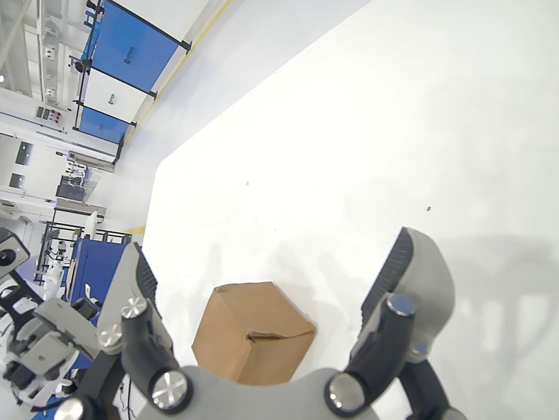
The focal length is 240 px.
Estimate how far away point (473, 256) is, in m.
0.162
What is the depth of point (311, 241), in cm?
26.8
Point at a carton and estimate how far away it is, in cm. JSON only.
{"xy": [253, 331], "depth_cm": 20.8}
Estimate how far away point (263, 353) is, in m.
0.208
